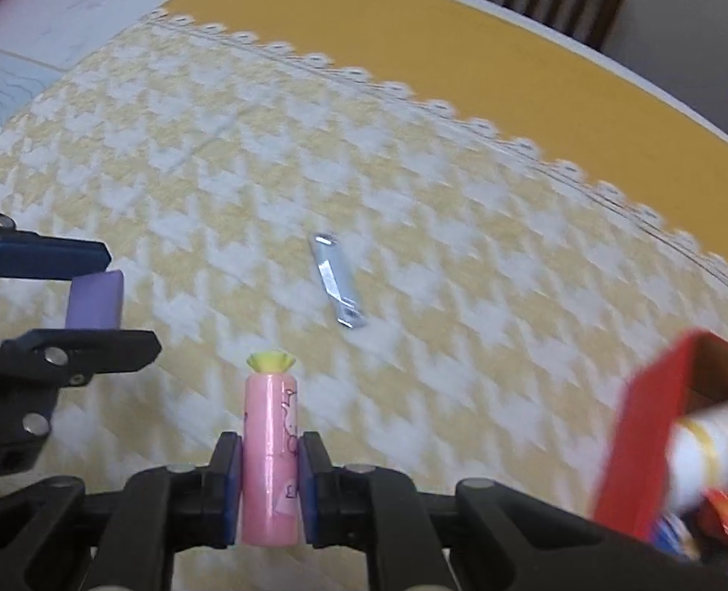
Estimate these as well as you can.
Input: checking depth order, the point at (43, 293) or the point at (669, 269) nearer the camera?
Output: The point at (43, 293).
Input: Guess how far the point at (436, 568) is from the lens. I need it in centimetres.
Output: 6.5 cm.
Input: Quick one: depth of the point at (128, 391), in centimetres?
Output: 25.3 cm.
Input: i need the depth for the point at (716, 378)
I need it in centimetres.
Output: 25.6 cm.
